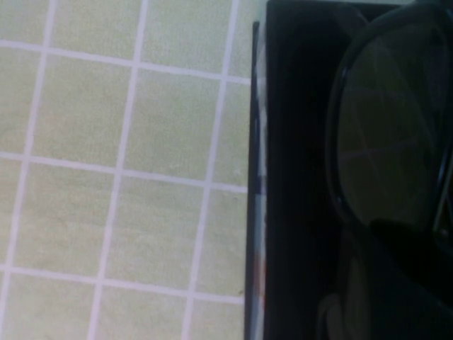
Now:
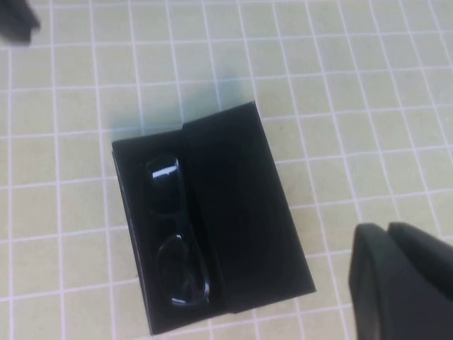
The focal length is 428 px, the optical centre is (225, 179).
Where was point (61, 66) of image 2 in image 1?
out of view
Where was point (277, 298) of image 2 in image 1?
out of view
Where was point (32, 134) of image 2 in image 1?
out of view
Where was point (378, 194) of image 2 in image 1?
out of view
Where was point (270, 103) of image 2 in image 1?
out of view
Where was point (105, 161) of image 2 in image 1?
[231, 40]
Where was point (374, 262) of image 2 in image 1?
on the gripper
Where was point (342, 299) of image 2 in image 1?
out of view
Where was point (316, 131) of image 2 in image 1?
out of view
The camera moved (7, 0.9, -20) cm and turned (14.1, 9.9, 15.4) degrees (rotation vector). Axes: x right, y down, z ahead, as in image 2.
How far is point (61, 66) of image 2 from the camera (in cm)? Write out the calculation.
Match in image 1: out of view, so can't triangulate
Estimated depth ≈ 43.3 cm
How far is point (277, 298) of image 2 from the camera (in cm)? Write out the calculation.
Match in image 1: out of view, so can't triangulate
Estimated depth ≈ 33.8 cm
